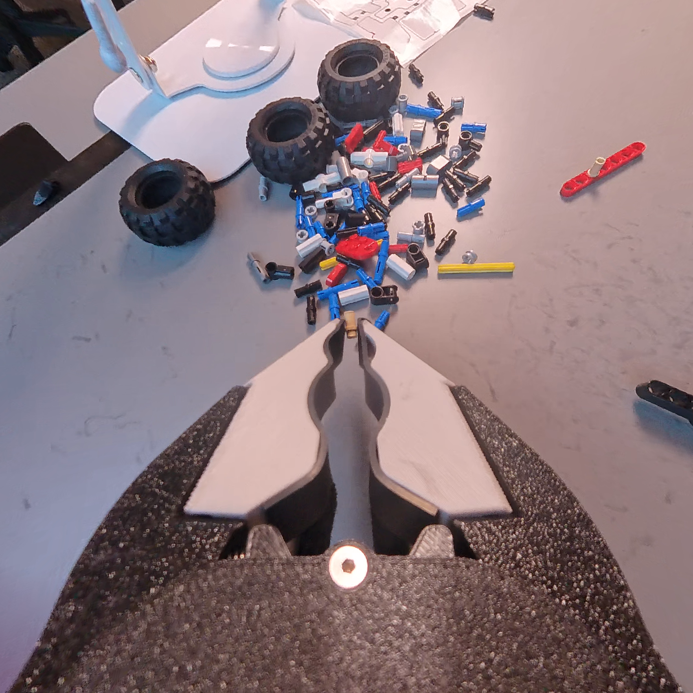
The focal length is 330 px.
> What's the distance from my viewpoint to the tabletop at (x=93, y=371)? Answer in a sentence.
In this image, the depth of the tabletop at (x=93, y=371) is roughly 7.6 in.
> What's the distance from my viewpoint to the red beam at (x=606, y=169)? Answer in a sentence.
In this image, the depth of the red beam at (x=606, y=169) is roughly 7.4 in.
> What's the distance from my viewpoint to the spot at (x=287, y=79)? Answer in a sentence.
In this image, the depth of the spot at (x=287, y=79) is roughly 10.3 in.
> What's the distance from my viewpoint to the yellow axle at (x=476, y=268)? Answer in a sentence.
In this image, the depth of the yellow axle at (x=476, y=268) is roughly 6.9 in.
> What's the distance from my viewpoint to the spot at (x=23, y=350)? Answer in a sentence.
In this image, the depth of the spot at (x=23, y=350) is roughly 8.1 in.
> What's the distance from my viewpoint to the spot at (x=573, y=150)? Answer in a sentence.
In this image, the depth of the spot at (x=573, y=150) is roughly 7.9 in.
